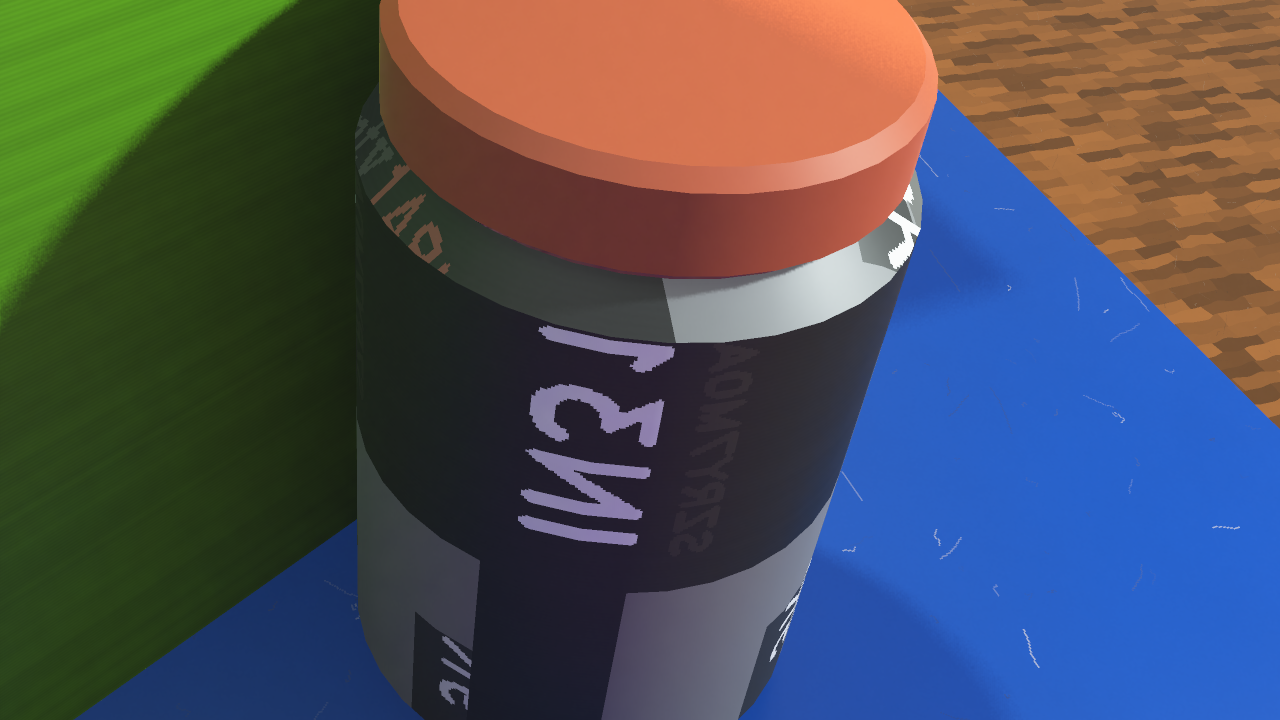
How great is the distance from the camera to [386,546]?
0.656 ft

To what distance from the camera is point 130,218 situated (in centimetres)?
17.2

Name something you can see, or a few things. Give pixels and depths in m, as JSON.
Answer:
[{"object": "jar", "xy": [617, 336], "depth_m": 0.154}]

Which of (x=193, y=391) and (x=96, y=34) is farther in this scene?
(x=193, y=391)

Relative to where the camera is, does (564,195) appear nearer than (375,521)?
Yes

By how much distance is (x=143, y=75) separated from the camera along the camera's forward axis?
0.532ft

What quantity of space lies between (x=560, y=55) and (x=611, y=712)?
9.6 centimetres

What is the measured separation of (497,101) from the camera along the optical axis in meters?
0.149

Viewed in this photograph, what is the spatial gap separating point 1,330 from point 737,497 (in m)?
0.090

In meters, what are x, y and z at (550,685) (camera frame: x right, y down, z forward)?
(-0.013, 0.046, 0.198)

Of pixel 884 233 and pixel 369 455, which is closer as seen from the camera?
pixel 884 233

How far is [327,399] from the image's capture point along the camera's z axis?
0.225 meters

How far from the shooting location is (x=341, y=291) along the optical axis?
0.700 ft

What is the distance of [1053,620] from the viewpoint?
10.05 inches

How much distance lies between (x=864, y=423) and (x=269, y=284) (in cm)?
13.4

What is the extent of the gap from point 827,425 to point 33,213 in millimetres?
98

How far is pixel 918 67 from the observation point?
0.544ft

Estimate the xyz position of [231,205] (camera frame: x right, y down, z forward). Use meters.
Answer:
(-0.053, -0.020, 0.185)
